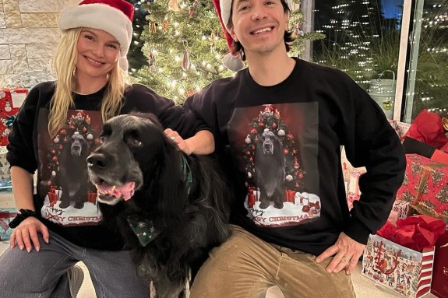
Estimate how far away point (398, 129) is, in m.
2.755
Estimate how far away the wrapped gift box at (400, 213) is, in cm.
220.5
